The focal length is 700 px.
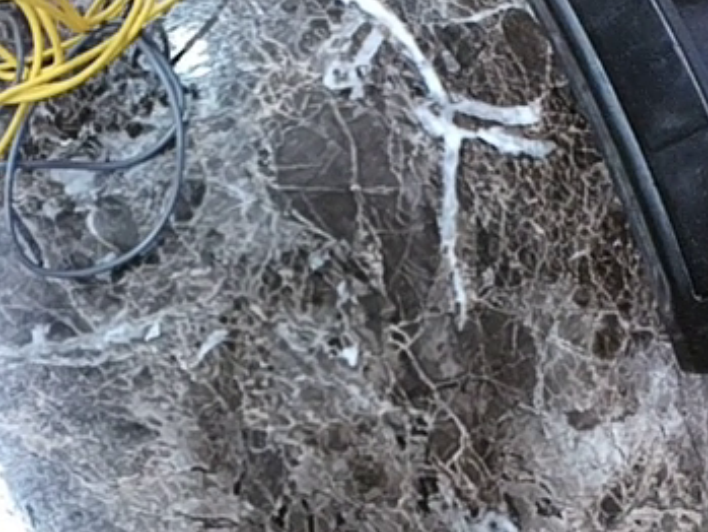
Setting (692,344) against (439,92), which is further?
(439,92)

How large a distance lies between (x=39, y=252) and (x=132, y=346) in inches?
1.29

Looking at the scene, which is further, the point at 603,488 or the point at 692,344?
the point at 603,488

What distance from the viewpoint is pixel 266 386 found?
15.2 centimetres

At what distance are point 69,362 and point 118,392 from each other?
14mm

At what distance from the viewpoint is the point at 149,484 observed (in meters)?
0.146

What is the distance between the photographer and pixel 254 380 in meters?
0.152

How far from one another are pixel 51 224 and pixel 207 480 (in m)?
0.071

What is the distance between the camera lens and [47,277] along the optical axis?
152 mm

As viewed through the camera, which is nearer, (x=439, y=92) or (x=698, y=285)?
(x=698, y=285)

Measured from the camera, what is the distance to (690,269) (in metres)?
0.129

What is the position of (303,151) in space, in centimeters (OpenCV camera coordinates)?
(-1.2, -2.7, 16.2)

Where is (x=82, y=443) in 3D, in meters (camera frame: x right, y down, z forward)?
(-0.061, 0.041, 0.147)

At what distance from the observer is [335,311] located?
15.6 centimetres

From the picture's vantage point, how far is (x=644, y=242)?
0.136 meters

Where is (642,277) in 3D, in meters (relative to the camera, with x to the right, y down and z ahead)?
(0.071, 0.003, 0.162)

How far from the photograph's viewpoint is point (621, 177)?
13.7 cm

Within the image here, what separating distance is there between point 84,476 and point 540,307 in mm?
112

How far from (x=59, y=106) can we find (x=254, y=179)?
5.4 cm

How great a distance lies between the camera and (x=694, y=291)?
0.419 ft

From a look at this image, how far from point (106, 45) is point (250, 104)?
1.48 inches
